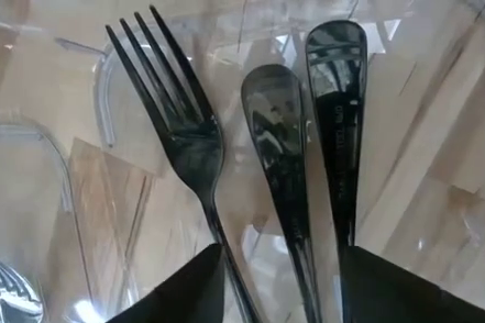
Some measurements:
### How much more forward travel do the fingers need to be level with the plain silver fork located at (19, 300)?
About 4.8 cm

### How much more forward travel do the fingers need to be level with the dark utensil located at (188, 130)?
About 3.8 cm

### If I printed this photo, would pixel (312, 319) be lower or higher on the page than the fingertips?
Lower

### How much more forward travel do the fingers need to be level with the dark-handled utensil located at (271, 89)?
About 3.3 cm

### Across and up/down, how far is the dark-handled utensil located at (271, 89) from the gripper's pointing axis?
Left by 0.7 cm and up by 4.7 cm

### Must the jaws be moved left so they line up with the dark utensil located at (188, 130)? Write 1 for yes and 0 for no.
1

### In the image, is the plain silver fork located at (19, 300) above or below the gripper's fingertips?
Below

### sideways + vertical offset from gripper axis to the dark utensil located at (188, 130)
Left by 3.7 cm and up by 3.2 cm

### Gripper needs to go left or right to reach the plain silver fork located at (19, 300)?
Left

